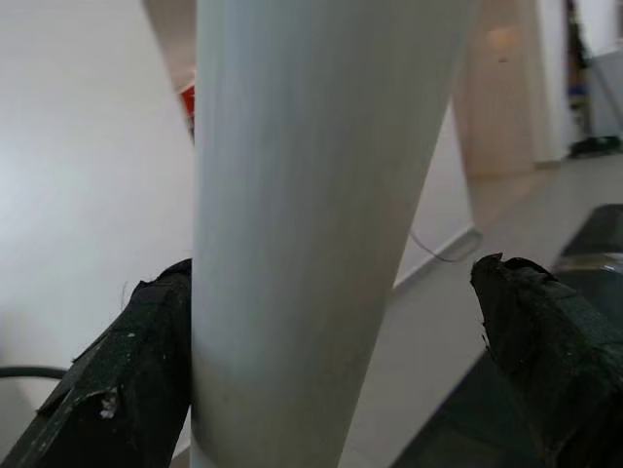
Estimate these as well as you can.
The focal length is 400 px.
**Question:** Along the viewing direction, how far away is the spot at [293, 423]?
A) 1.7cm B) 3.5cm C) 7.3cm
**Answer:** C)

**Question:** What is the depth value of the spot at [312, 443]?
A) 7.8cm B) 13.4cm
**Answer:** A)

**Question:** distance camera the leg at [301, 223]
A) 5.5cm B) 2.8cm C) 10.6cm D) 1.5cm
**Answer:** A)

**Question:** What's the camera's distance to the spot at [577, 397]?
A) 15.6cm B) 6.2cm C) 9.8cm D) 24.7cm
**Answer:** B)

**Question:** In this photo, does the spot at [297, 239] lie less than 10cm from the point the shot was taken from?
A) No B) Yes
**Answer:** B)

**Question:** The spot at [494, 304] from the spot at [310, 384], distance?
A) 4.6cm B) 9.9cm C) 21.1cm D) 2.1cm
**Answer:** A)

